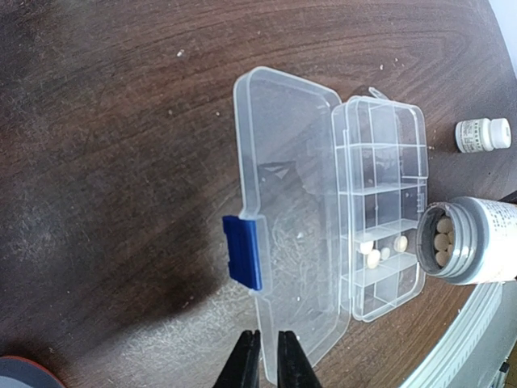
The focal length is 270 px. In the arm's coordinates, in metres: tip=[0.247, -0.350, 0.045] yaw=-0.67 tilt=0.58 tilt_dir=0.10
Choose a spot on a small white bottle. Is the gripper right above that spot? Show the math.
Small white bottle: pixel (478, 135)
Going straight down, the gripper lands at: (236, 307)
Offset right in the image ≈ 0.203 m
Offset up in the image ≈ 0.109 m
Image right, in the arm's axes = (cos(yaw), sin(yaw)) = (cos(-0.67), sin(-0.67)) = (0.784, -0.621)
Image up, in the arm's axes = (-sin(yaw), cos(yaw)) = (0.621, 0.784)
Move = offset right × image right + offset up × image up = 0.203 × (0.784, -0.621) + 0.109 × (0.621, 0.784) = (0.227, -0.041) m
New position = tip + move = (0.247, -0.350) + (0.227, -0.041) = (0.474, -0.391) m
Length of the move = √(0.227² + (-0.041)²) = 0.231 m
Lined up (within 0.02 m)? 0.231 ≥ 0.02, so no
